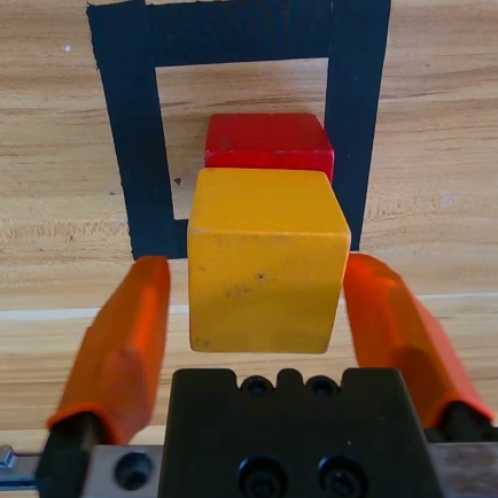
### How far apart, point to point, are the yellow cube at pixel (267, 259) and the tape square at pixel (239, 30) (centimeters)? Round it.
9

### The red cube at pixel (267, 144) and the yellow cube at pixel (267, 259): which is further from the camera?
red cube

### For the yellow cube at pixel (267, 259), is its width over 2 cm? Reply YES or NO.
YES

